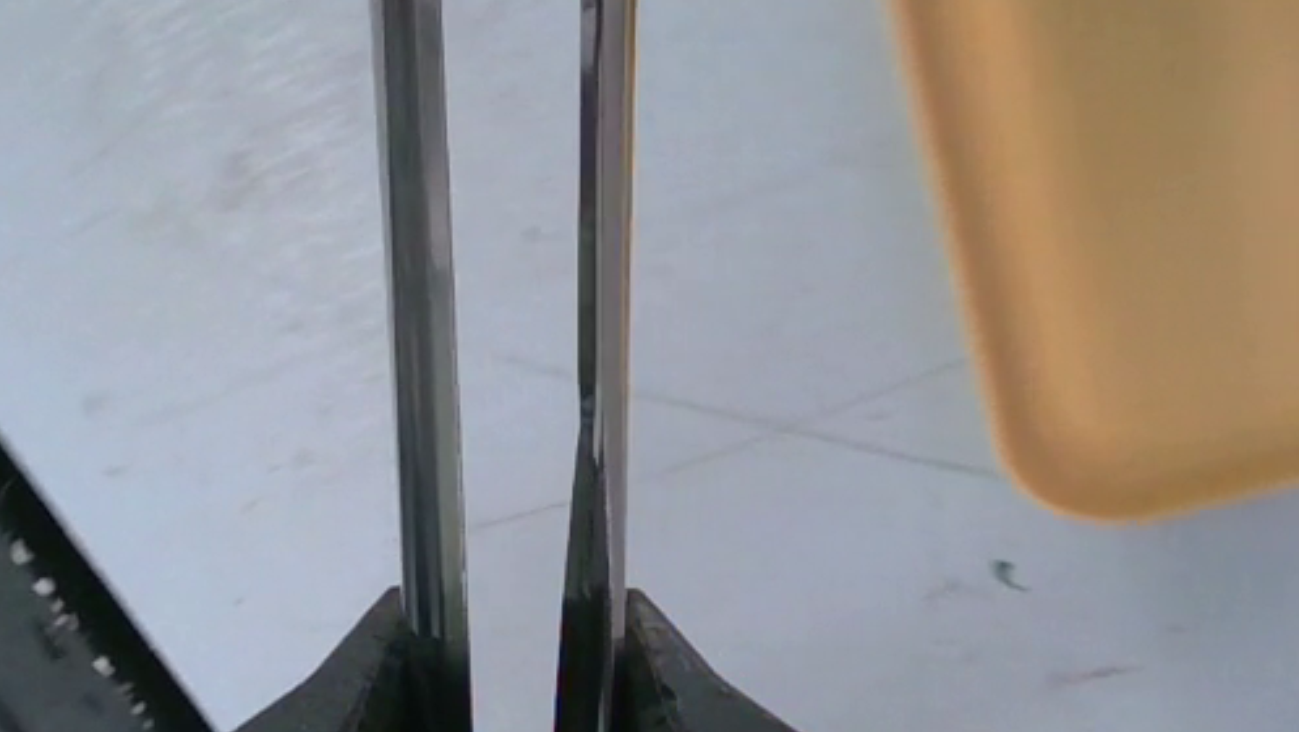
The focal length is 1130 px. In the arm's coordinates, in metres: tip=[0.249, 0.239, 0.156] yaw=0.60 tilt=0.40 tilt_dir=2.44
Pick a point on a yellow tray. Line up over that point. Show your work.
Yellow tray: at (1268, 100)
Where the gripper would land: (584, 264)
Offset right in the picture ≈ 0.148 m
Offset up in the picture ≈ 0.041 m
Picture right, in the arm's axes = (cos(yaw), sin(yaw)) = (cos(0.60), sin(0.60)) = (0.825, 0.565)
Picture up, in the arm's axes = (-sin(yaw), cos(yaw)) = (-0.565, 0.825)
Move = offset right × picture right + offset up × picture up = 0.148 × (0.825, 0.565) + 0.041 × (-0.565, 0.825) = (0.099, 0.117) m
Target = tip + move = (0.249, 0.239) + (0.099, 0.117) = (0.348, 0.356) m
Length of the move = √(0.099² + 0.117²) = 0.153 m
Lined up to begin with (within 0.02 m)? 0.153 ≥ 0.02, so no
